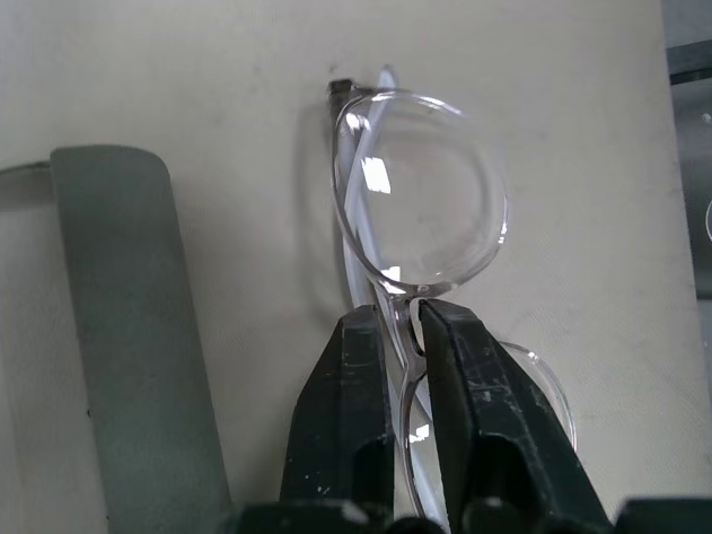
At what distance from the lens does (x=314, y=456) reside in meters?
0.061

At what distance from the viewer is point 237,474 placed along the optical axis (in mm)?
105

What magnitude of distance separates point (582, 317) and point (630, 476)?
0.151 ft

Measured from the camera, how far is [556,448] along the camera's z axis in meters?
0.061

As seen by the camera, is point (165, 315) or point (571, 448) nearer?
point (571, 448)

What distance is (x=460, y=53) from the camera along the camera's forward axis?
127 mm

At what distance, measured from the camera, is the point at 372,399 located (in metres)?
0.067

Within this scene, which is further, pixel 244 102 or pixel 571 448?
pixel 244 102

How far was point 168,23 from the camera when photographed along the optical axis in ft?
0.408

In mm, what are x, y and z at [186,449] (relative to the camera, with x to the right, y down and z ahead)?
(-37, 40, 97)

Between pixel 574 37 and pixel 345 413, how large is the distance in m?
0.127

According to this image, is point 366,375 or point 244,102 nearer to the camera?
point 366,375

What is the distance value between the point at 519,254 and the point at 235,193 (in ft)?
0.262

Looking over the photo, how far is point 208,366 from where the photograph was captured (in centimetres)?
11.0

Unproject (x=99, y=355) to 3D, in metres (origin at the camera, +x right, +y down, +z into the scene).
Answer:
(-0.056, 0.019, 0.096)

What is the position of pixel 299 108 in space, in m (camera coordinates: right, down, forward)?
(-0.016, -0.044, 0.123)

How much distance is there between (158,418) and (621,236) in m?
0.128

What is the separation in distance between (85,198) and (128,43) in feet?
0.172

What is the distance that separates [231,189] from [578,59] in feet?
0.346

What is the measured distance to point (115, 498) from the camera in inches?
3.63

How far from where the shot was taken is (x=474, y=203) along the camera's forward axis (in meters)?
0.126
